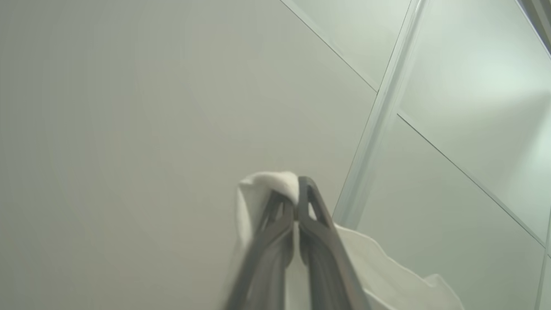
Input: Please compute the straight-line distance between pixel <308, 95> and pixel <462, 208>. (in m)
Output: About 0.500 meters
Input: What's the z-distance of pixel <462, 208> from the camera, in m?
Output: About 0.644 meters
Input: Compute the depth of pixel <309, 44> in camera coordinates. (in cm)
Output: About 50.4 centimeters
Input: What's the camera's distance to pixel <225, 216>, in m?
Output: About 0.440 meters
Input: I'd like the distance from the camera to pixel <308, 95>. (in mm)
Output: About 503 millimeters
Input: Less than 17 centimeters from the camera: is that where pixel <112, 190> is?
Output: No
